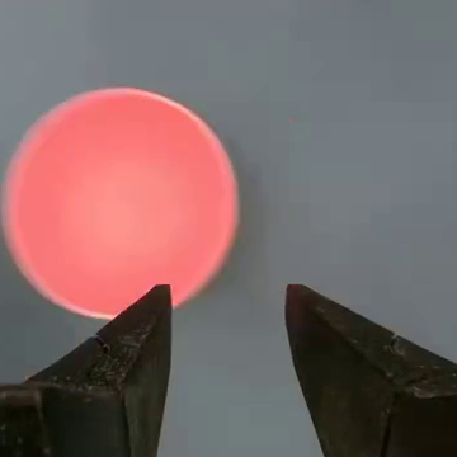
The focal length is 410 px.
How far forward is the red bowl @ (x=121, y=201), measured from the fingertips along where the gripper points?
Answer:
198mm
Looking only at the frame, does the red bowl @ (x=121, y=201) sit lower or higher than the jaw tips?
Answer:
Higher
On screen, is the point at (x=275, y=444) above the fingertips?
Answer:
No
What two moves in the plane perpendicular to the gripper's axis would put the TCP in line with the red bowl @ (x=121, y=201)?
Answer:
Left: 63mm, then down: 27mm
